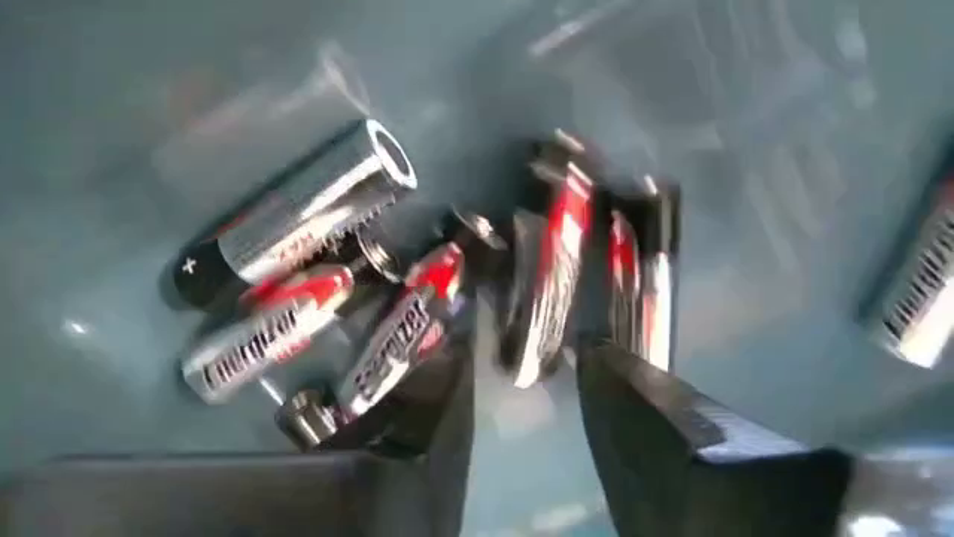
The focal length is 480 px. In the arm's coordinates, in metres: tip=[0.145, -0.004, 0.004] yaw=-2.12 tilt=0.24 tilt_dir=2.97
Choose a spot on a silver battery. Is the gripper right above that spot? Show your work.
Silver battery: pixel (359, 178)
Going straight down, the gripper lands at: (529, 338)
Offset right in the image ≈ -0.034 m
Offset up in the image ≈ 0.039 m
Image right, in the arm's axes = (cos(yaw), sin(yaw)) = (cos(-2.12), sin(-2.12)) = (-0.522, -0.853)
Image up, in the arm's axes = (-sin(yaw), cos(yaw)) = (0.853, -0.522)
Move = offset right * image right + offset up * image up = -0.034 * (-0.522, -0.853) + 0.039 * (0.853, -0.522) = (0.051, 0.009) m
New position = tip + move = (0.145, -0.004) + (0.051, 0.009) = (0.196, 0.005) m
Distance to move = sqrt(0.051^2 + 0.009^2) = 0.052 m
Lined up (within 0.02 m)? 0.052 >= 0.02, so no
